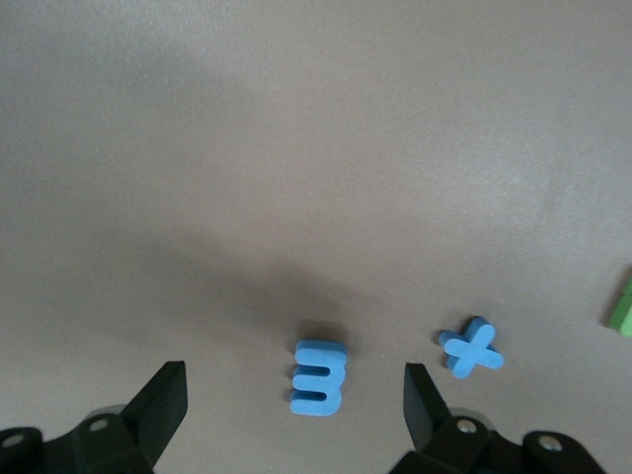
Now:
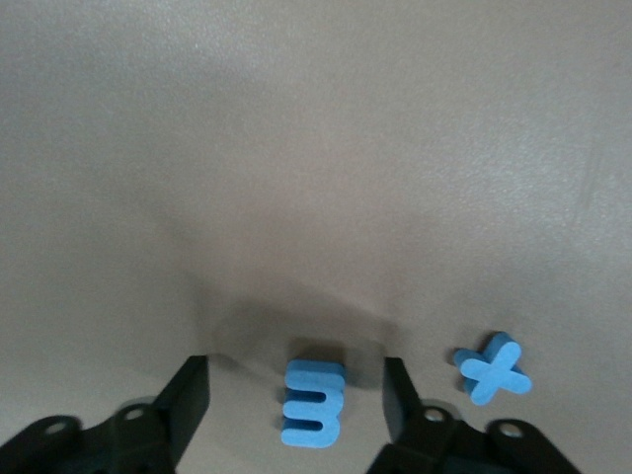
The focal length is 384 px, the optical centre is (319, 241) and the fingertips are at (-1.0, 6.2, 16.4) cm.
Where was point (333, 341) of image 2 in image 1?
[335, 322]
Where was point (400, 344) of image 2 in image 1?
[393, 326]
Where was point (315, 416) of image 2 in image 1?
[320, 388]
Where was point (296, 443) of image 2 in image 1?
[303, 412]
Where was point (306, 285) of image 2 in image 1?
[314, 276]
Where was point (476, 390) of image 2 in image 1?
[457, 365]
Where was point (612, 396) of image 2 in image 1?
[570, 371]
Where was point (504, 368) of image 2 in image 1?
[480, 347]
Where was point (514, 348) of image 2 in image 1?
[490, 330]
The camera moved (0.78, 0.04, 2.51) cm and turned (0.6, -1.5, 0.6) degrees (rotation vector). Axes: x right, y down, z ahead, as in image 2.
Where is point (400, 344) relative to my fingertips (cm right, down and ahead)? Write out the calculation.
Same point in image 1: (393, 326)
Lens distortion: small
Corrected for the turn = (393, 326) rotated by (-0.6, 1.5, -0.6) degrees = (405, 330)
Disparity in y = 330 - 344 = -14 px
Pixels from centre = 330 - 241 = 89 px
Depth = (focal length * move down - pixels from centre * move ahead) / disparity = (384 * 0.04 - 89 * 2.51) / (-14) = (15.36 - 223.39) / (-14) = -208.03 / (-14) = 14.9 cm
Right of the camera = (x - centre x) * depth / focal length = (400 - 319) * 14.9 / 384 = 3.1 cm
Down from the camera = (y - centre y) * depth / focal length = (344 - 241) * 14.9 / 384 = 4.0 cm
Offset = (right, down, depth) - fingertips = (3.1, 4.0, 14.9) - (-1.0, 6.2, 16.4) = (4.1, -2.2, -1.5) cm
Between the fingers? no
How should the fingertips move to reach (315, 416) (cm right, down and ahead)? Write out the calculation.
Same point in image 1: (320, 388)
Lens distortion: small
Corrected for the turn = (320, 388) rotated by (-0.6, 1.5, -0.6) degrees = (332, 393)
Disparity in y = 393 - 416 = -23 px
Pixels from centre = 393 - 241 = 152 px
Depth = (focal length * move down - pixels from centre * move ahead) / disparity = (384 * 0.04 - 152 * 2.51) / (-23) = (15.36 - 381.52) / (-23) = -366.16 / (-23) = 15.9 cm
Right of the camera = (x - centre x) * depth / focal length = (315 - 319) * 15.9 / 384 = -0.2 cm
Down from the camera = (y - centre y) * depth / focal length = (416 - 241) * 15.9 / 384 = 7.2 cm
Offset = (right, down, depth) - fingertips = (-0.2, 7.2, 15.9) - (-1.0, 6.2, 16.4) = (0.8, 1.0, -0.5) cm
Between the fingers? maybe
